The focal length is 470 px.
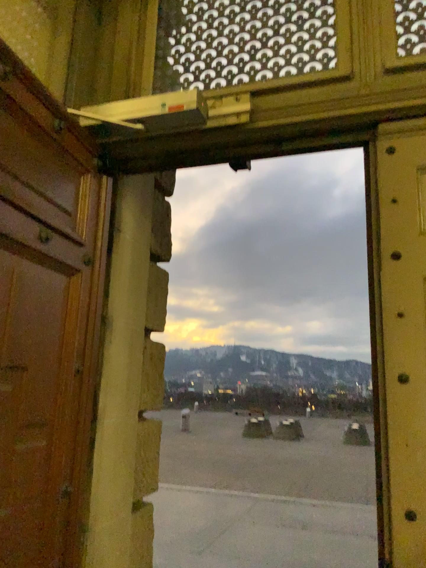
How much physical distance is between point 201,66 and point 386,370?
6.15 feet

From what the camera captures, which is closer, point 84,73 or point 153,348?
point 84,73

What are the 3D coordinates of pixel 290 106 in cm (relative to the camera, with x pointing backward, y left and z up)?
(-231, -38, 84)

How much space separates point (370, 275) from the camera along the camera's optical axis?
208cm

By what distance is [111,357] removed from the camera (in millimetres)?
2500

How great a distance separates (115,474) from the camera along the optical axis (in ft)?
8.26

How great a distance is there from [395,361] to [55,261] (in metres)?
1.48

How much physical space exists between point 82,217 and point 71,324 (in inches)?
20.2

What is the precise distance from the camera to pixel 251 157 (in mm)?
2479

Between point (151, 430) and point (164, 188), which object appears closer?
point (151, 430)

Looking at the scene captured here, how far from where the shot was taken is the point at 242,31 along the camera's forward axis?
103 inches

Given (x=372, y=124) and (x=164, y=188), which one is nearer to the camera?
(x=372, y=124)

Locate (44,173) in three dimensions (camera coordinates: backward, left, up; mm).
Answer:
(-1951, 694, 433)

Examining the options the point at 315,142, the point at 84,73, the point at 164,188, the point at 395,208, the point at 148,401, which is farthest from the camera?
the point at 164,188

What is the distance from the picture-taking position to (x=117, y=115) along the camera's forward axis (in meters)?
2.31

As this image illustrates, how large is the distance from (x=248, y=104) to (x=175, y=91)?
0.51m

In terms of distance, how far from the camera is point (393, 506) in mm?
1852

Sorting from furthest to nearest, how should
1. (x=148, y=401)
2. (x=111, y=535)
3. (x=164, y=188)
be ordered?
(x=164, y=188), (x=148, y=401), (x=111, y=535)

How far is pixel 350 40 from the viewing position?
2357 millimetres

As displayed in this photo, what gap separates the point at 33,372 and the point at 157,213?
1.63 metres

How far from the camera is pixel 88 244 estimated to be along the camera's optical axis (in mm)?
2328

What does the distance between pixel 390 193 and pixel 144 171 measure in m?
1.35

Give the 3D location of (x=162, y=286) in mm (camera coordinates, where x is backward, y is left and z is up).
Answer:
(-3283, 349, -58)
